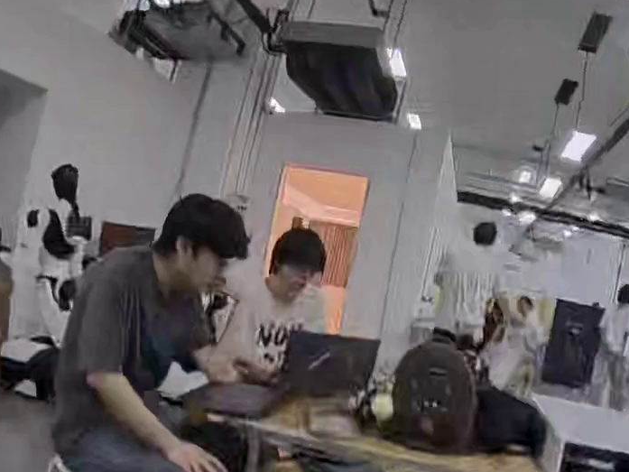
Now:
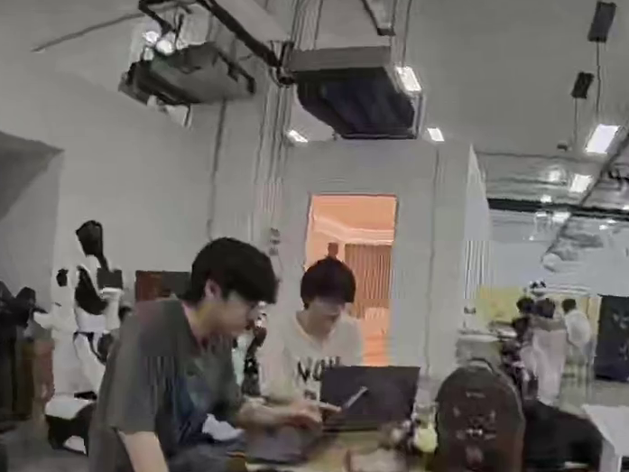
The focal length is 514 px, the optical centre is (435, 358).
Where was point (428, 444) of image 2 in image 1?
[383, 412]
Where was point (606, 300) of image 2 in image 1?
[561, 305]
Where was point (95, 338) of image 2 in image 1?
[57, 284]
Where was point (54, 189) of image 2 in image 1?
[33, 128]
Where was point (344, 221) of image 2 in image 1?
[313, 196]
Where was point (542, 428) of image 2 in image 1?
[492, 410]
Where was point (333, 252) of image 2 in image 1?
[299, 224]
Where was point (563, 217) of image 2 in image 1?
[529, 218]
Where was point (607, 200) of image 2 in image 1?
[575, 207]
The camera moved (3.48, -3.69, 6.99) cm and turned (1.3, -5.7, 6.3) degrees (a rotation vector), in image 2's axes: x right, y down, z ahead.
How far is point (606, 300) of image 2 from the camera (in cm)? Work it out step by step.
In image 1: (561, 305)
Lens distortion: too large to triangulate
Depth ≈ 758.1 cm
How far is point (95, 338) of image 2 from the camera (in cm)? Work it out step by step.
In image 1: (57, 284)
Lens distortion: too large to triangulate
Depth ≈ 295.2 cm
